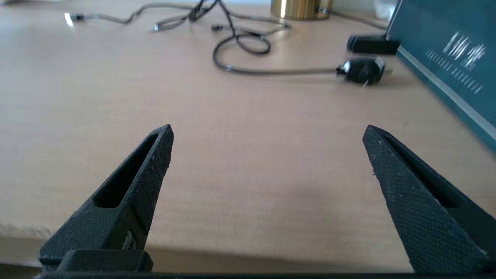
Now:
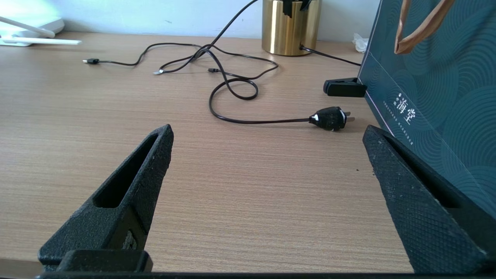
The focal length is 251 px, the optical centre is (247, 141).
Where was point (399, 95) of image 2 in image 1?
[451, 39]
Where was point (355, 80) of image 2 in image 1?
[384, 36]
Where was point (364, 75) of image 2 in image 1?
[396, 31]
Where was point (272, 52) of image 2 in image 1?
[282, 16]
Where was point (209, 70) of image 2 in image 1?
[212, 27]
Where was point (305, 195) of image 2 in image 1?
[343, 151]
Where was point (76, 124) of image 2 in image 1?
[49, 73]
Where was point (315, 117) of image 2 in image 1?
[345, 68]
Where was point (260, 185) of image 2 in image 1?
[283, 139]
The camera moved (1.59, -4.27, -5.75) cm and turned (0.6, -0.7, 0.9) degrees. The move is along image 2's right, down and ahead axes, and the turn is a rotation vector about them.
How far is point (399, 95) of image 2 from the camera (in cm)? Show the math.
Same point in image 1: (451, 39)
Lens distortion: small
Corrected for the turn = (451, 39) rotated by (-0.6, 0.7, -0.9) degrees = (454, 38)
Shift in y = 38 - 95 = -57 px
Pixels from centre = 38 - 141 = -103 px
Depth = (focal length * move down - pixels from centre * move ahead) / shift = (251 * (-4.27) - (-103) * (-5.75)) / (-57) = (-1071.77 - 592.25) / (-57) = -1664.02 / (-57) = 29.2 cm
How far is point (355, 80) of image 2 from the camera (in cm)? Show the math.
Same point in image 1: (384, 36)
Lens distortion: small
Corrected for the turn = (384, 36) rotated by (-0.6, 0.7, -0.9) degrees = (386, 36)
Shift in y = 36 - 80 = -44 px
Pixels from centre = 36 - 141 = -105 px
Depth = (focal length * move down - pixels from centre * move ahead) / shift = (251 * (-4.27) - (-105) * (-5.75)) / (-44) = (-1071.77 - 603.75) / (-44) = -1675.52 / (-44) = 38.1 cm
